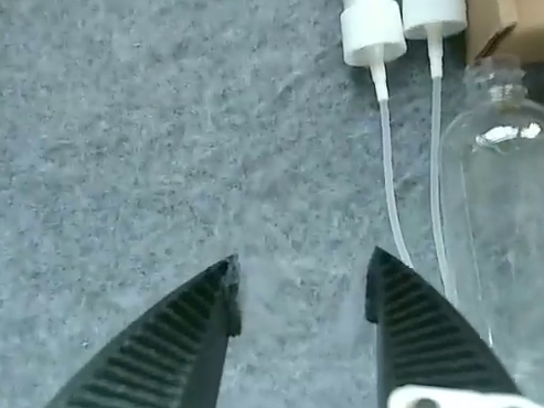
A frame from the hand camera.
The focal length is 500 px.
I'm checking: the spot at pixel column 217, row 52 further than 10 cm from the camera?
yes
Given 4 cm, is the spot at pixel column 192, row 400 nearer the camera than that?
no
Depth estimate for the spot at pixel column 354, row 256, please. Give it in centimeters. No need to be exact.
19
Depth reading at the spot at pixel column 374, row 99 in centimeters? No need to be exact.
19
How far is the spot at pixel column 374, row 99 from the spot at pixel column 344, row 10 in centimeters? No need to be exact.
4
Find the depth of the spot at pixel column 359, row 373. Give it in centimeters. No need to be exact.
19
